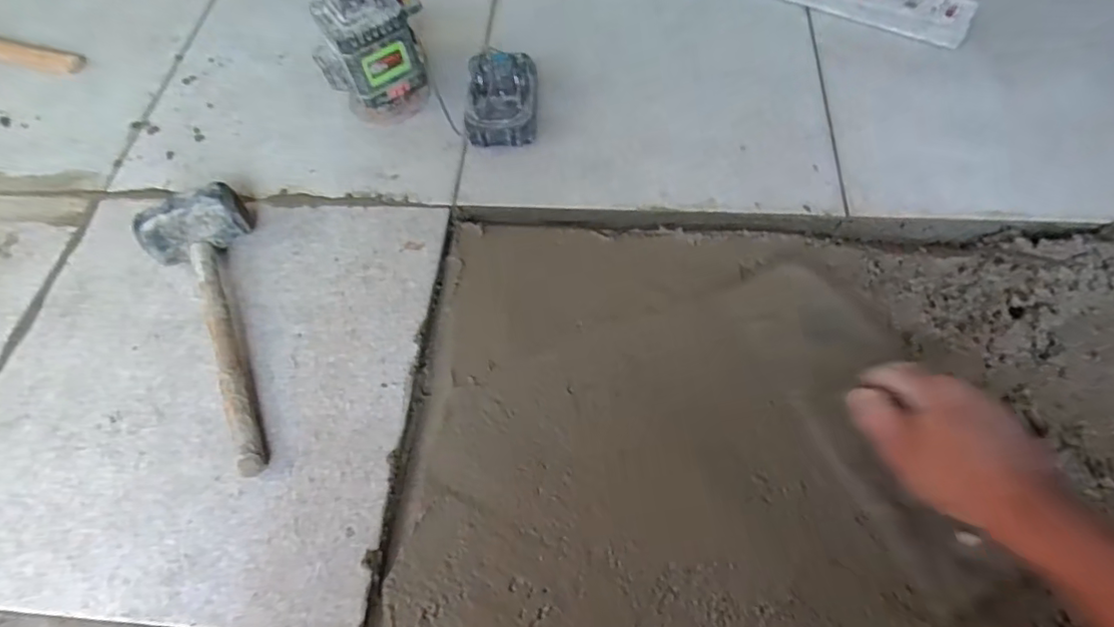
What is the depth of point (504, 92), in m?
0.59
